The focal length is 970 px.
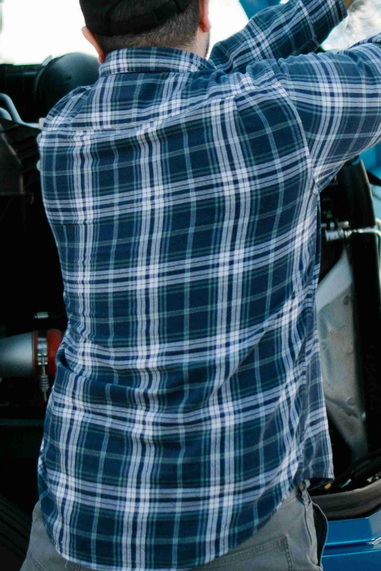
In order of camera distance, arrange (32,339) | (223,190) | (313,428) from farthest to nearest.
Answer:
(32,339)
(313,428)
(223,190)

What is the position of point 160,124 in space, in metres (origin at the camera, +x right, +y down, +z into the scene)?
(-0.04, -0.22, 1.30)

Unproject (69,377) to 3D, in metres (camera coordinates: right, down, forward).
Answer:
(-0.18, 0.14, 1.46)

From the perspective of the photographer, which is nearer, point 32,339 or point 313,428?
point 313,428

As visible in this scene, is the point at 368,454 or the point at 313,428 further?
the point at 368,454

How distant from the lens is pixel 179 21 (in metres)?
1.41

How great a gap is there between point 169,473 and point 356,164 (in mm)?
1090

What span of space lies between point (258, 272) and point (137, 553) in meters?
0.41

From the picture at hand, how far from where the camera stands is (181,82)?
135cm

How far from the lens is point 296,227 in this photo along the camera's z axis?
1373 mm

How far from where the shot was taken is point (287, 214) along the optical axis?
4.41 feet

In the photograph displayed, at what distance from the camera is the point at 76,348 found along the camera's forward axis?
144cm

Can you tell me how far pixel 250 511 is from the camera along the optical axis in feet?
4.39

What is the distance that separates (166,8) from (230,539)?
75 centimetres

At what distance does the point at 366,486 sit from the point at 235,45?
955mm

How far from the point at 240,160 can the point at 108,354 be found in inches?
13.1

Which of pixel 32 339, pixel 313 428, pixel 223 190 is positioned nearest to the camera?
pixel 223 190

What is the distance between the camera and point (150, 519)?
1.33 m

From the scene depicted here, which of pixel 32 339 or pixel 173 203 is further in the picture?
pixel 32 339

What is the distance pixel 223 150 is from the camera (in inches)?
50.8

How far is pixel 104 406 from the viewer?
138 centimetres

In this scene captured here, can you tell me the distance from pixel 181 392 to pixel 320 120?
0.41 m

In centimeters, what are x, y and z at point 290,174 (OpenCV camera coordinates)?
(13, -15, 131)
